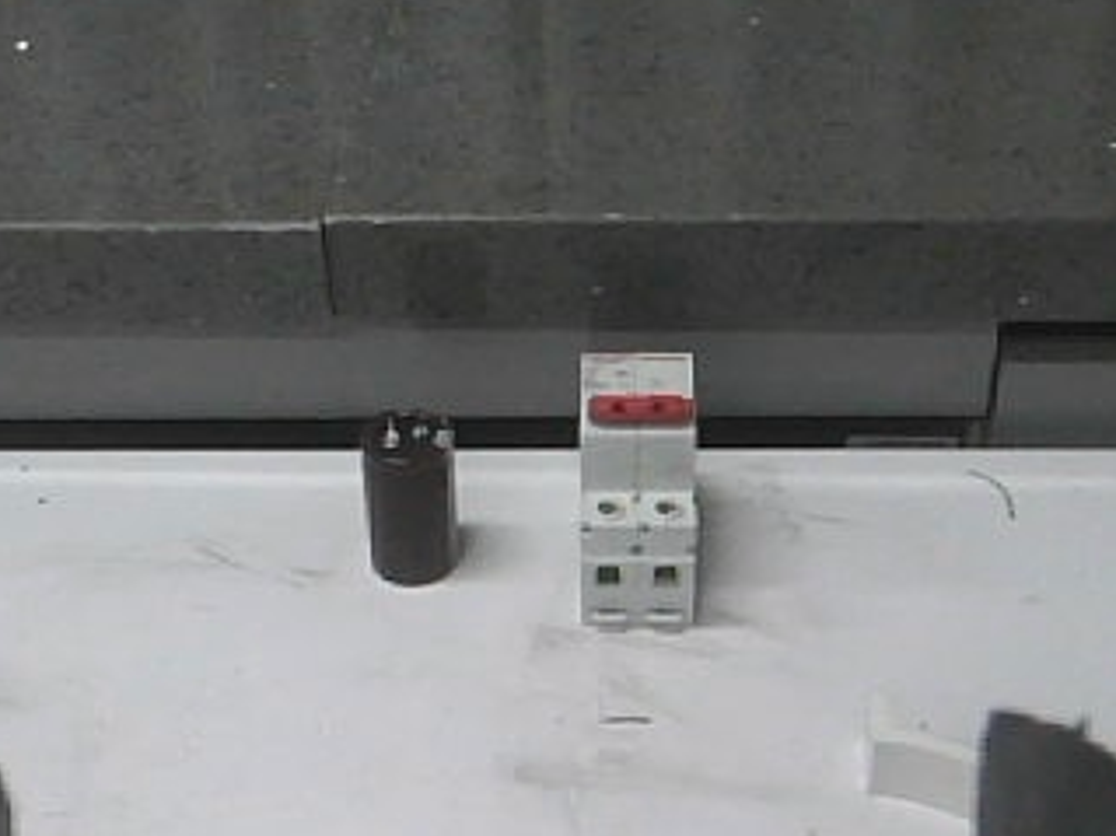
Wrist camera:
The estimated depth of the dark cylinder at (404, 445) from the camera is 54.1 cm.
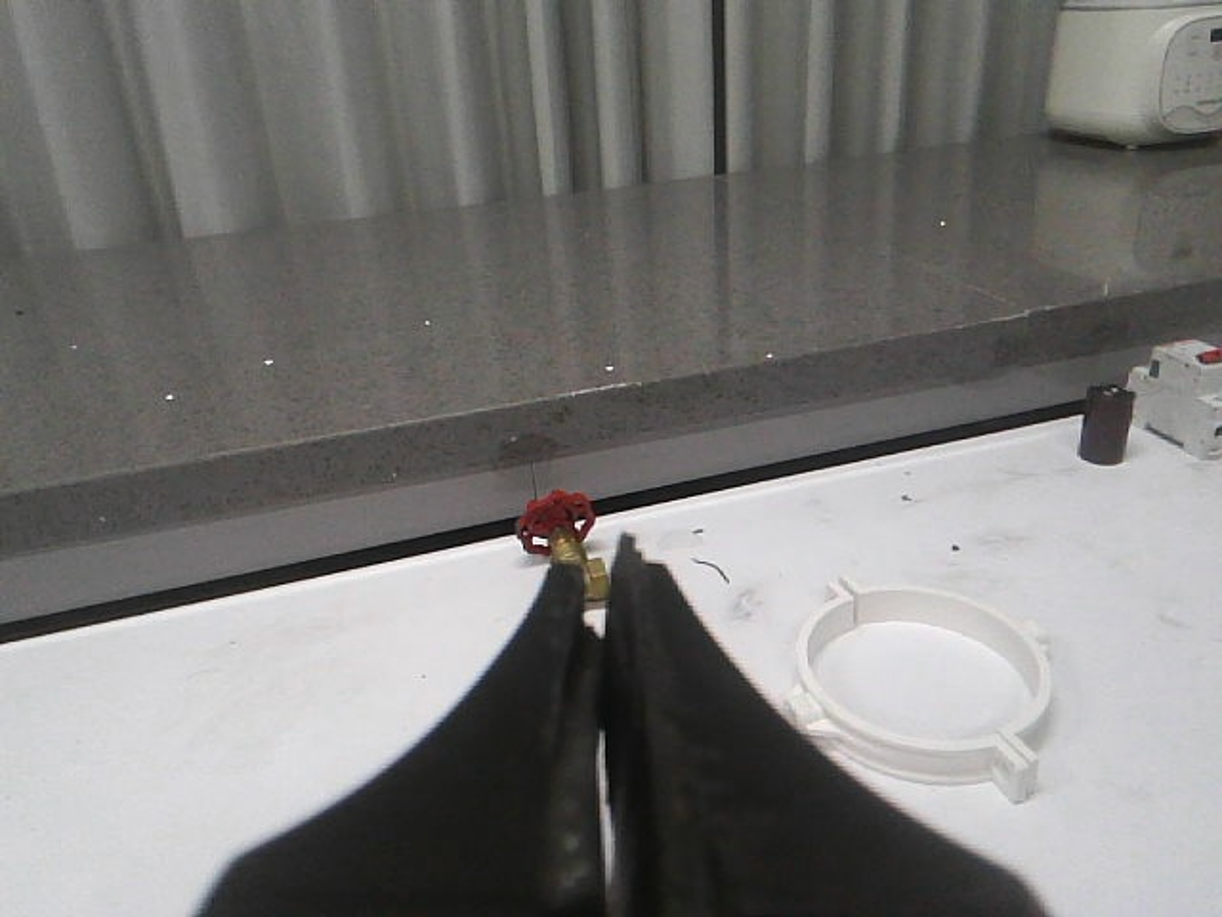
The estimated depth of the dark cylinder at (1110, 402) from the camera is 65.0 cm.
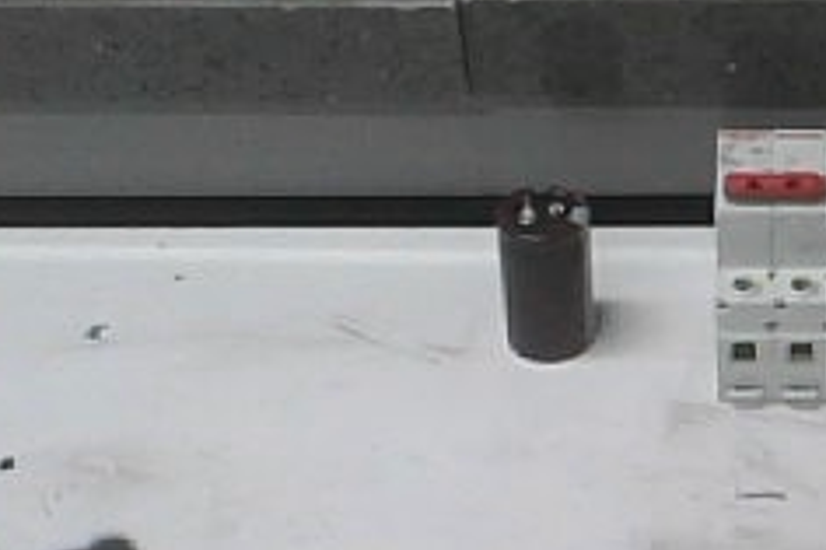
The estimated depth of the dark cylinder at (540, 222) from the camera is 54.2 cm.
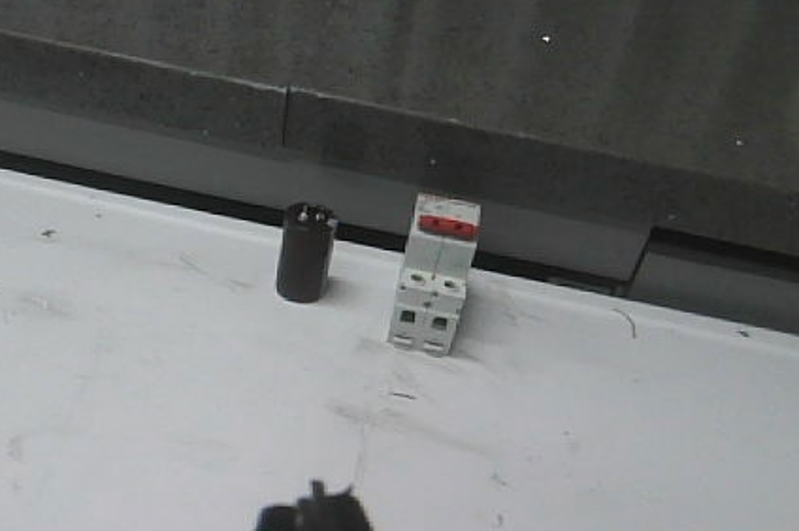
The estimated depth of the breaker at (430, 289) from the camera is 48.9 cm.
